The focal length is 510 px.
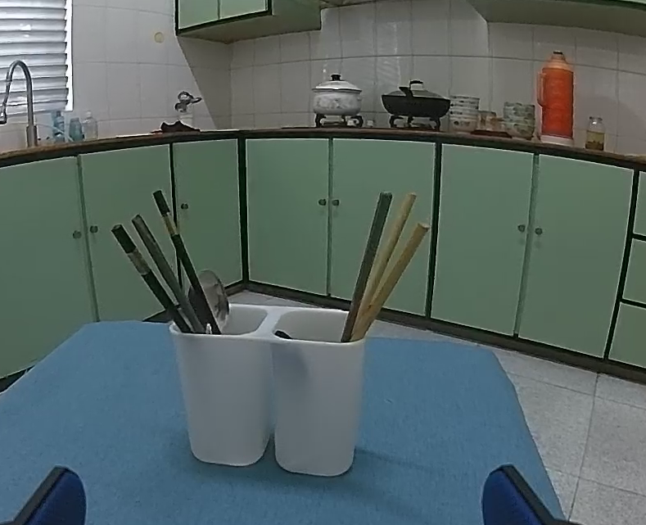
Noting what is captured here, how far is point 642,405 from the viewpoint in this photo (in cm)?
141.0

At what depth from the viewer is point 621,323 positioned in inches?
61.50

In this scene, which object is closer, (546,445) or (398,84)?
(546,445)

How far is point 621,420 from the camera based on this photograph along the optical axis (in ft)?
4.353

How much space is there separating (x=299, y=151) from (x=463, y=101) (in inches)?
28.45

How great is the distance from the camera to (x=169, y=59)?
2477mm

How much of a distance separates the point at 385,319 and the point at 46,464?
181.1 centimetres

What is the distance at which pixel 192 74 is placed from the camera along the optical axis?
2629 millimetres

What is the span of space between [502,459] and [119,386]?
411 mm

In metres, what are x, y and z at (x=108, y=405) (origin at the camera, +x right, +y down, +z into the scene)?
(-0.225, 0.146, 0.479)

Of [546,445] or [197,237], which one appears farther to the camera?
[197,237]

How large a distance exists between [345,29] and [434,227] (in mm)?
1247

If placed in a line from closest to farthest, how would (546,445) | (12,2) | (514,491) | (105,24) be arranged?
(514,491) → (546,445) → (12,2) → (105,24)

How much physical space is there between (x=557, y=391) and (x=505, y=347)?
342 mm

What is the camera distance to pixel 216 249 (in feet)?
7.395

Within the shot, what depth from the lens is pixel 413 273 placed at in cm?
198.4

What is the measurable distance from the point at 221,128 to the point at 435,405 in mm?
2649

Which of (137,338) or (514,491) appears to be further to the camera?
(137,338)

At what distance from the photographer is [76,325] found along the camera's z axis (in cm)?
163.1

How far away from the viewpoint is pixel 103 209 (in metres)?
1.674

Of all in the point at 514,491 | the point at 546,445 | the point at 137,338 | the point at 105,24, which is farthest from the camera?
the point at 105,24

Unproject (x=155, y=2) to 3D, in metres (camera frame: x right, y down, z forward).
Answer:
(-0.841, -1.411, 2.316)

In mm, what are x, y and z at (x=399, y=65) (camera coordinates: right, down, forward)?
(386, -981, 2338)
